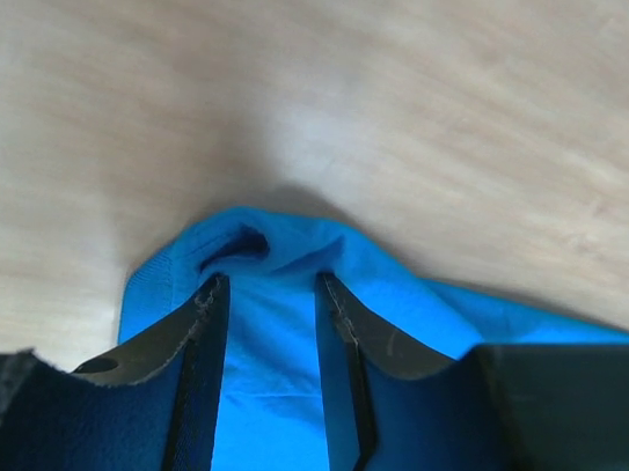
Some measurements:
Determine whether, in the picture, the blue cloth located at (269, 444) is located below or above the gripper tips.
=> below
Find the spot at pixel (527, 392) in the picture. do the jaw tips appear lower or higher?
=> higher
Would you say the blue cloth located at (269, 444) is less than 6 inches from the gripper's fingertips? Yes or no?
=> yes
